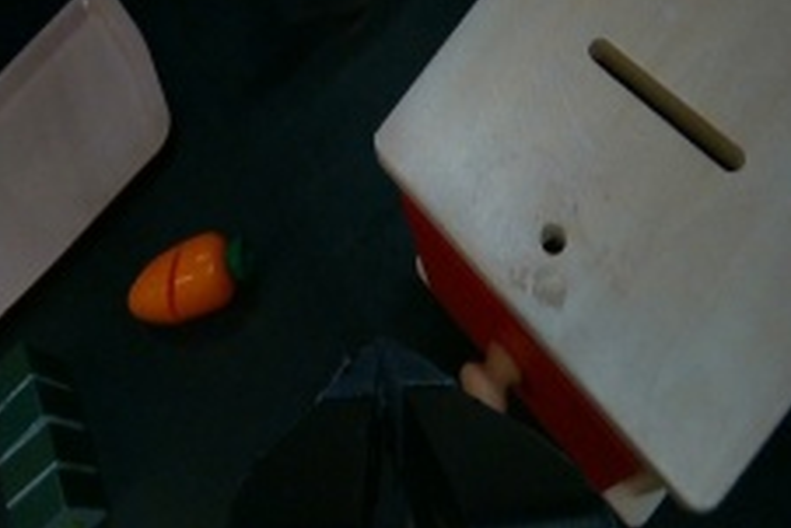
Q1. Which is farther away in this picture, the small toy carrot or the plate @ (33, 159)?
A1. the plate

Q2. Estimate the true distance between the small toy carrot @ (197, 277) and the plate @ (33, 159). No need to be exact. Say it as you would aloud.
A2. one hundred ninety-three millimetres

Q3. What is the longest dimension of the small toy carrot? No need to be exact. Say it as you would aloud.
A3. seventy-eight millimetres

